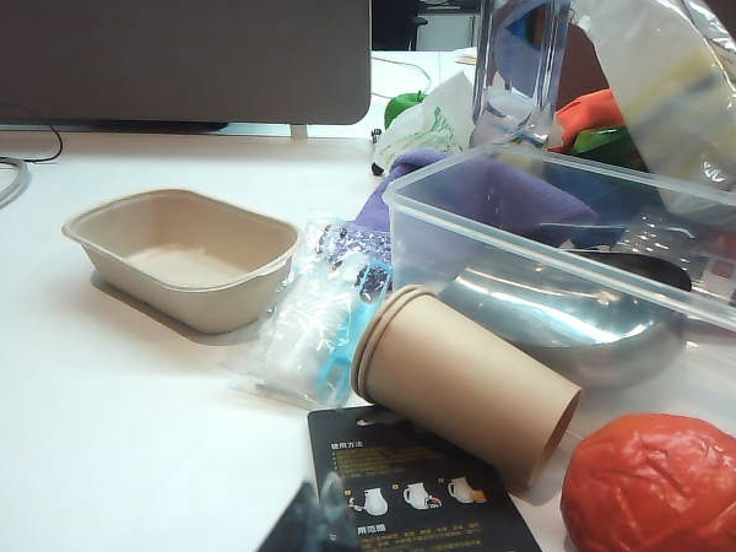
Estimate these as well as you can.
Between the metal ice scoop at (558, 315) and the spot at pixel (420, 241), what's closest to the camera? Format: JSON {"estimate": "metal ice scoop at (558, 315)"}
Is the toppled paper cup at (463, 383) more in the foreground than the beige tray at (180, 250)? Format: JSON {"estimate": true}
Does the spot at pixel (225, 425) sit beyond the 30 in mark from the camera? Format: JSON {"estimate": false}
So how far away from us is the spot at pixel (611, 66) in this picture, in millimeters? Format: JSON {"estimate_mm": 431}
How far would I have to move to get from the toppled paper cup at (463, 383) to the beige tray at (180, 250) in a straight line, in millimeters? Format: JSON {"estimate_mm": 318}
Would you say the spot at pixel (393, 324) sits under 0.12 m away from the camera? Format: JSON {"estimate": false}
